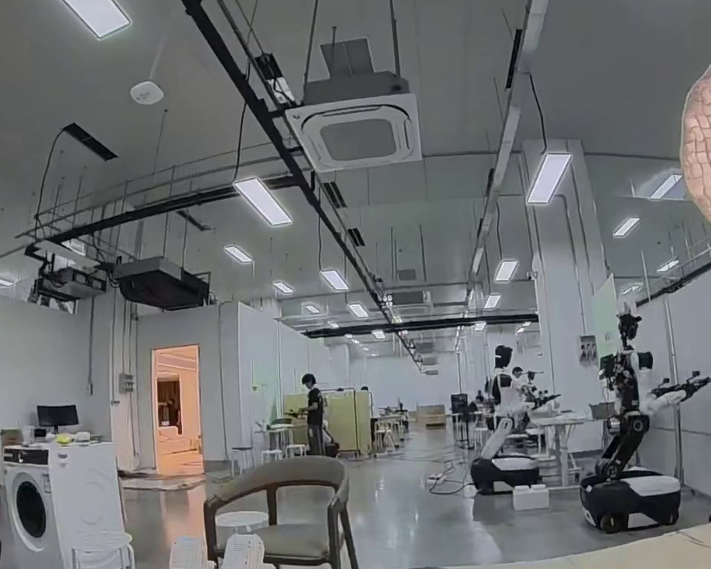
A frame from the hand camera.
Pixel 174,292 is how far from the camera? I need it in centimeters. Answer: 740.8 cm
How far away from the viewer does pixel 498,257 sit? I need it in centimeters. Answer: 808.8 cm
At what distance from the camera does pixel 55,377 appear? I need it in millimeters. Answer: 6476 mm
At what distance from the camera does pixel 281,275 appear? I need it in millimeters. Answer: 8643 mm
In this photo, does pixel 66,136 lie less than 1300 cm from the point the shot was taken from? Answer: yes
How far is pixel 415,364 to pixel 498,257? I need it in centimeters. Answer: 261.0 cm
